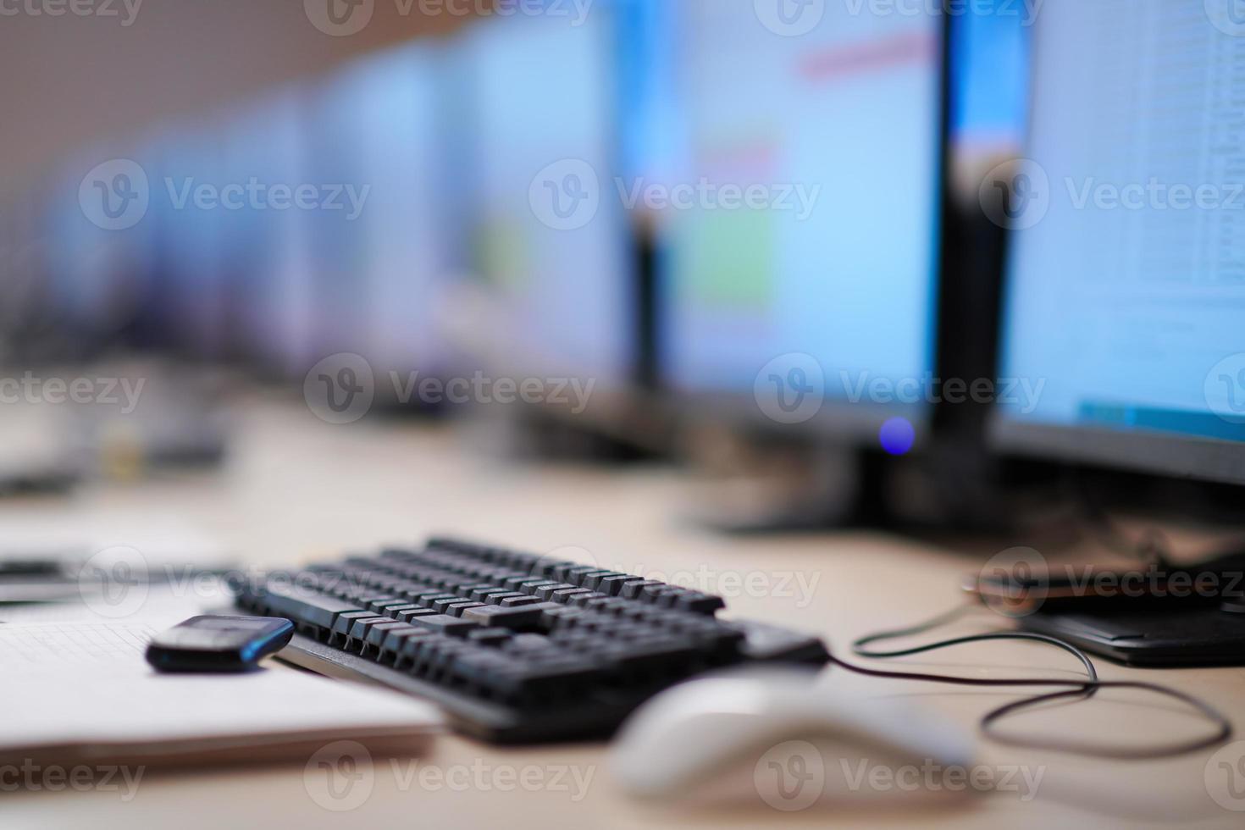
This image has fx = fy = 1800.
(1) Find the distance between the computer monitor at (384, 215) and the camera. I need it in m. Digits only.
Solution: 1.924
(2) Find the distance between the white computer mouse and the camera. I need it in m. Digits only.
Solution: 0.543
(3) Find the distance between the surface at (787, 404) and the camera. I need it in m. Digits only.
Solution: 1.108
(4) Find the distance between the surface at (898, 417) and the camera. I need it in m. Digits only.
Solution: 0.987
